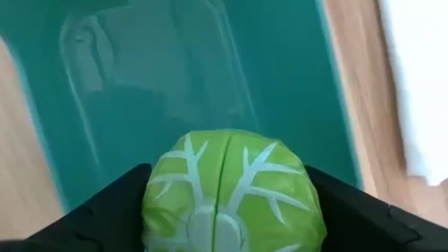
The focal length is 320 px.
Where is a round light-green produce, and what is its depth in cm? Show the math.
Position in the image: (231, 212)
Edges: (142, 214), (322, 214)
Size in the image = 322 - 142 = 180 px
Actual size: about 4.6 cm
Distance = focal length * actual size / size in the image = 320 * 4.6 / 180 = 8.2 cm
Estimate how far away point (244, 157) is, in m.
0.082
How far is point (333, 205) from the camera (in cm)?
8.2
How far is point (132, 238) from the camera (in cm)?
7.6
